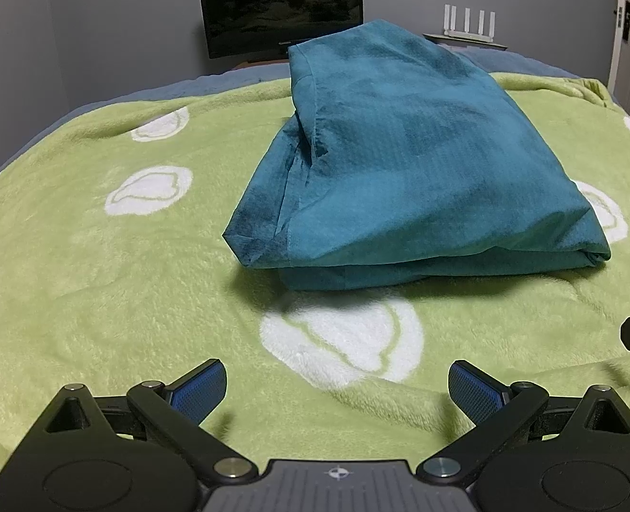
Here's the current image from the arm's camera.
the surface at column 541, row 218 depth estimate: 23.3 centimetres
the surface at column 390, row 291 camera depth: 26.7 centimetres
depth to the surface at column 521, row 358: 21.0 centimetres
distance from camera to the surface at column 407, row 19: 158.9 centimetres
the surface at column 384, row 63 range from camera: 38.7 centimetres
sensor-to-surface at column 450, row 232 distance: 23.8 centimetres
